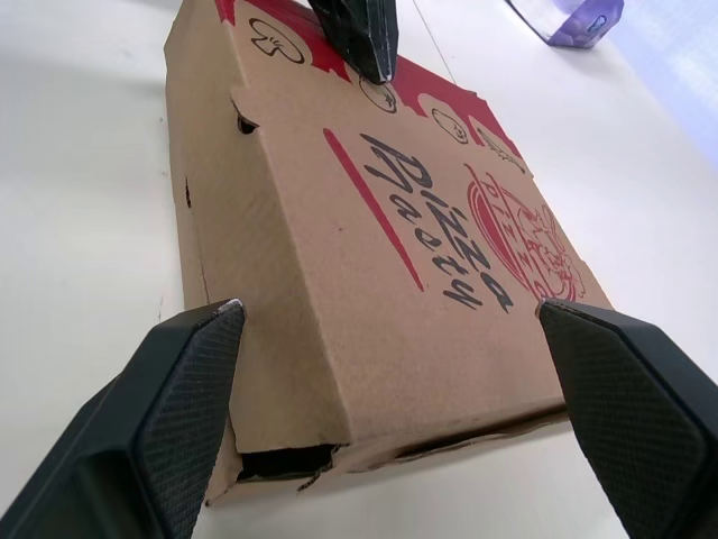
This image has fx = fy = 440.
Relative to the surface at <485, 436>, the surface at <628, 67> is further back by 47.1 cm.
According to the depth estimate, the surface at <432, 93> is 23.1 cm from the camera.
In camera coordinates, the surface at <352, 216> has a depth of 12.2 cm.
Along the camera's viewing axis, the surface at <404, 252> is 12.9 cm out.
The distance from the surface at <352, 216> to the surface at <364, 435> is 6.2 cm.
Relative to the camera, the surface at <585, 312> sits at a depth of 8.6 cm.
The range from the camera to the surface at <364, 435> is 8.1 cm.
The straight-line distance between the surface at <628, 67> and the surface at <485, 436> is 67.2 cm.
